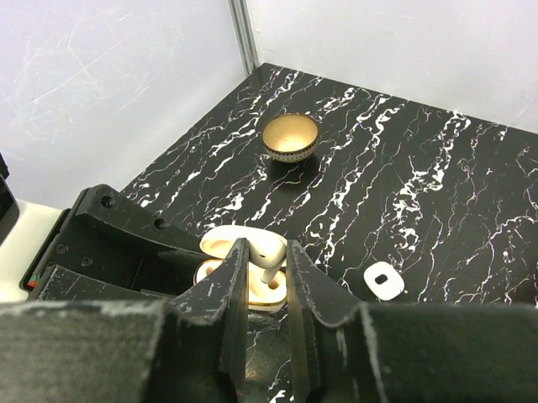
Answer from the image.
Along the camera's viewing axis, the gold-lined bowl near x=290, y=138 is 0.643 metres out.
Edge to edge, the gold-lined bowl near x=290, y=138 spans 0.107 metres.
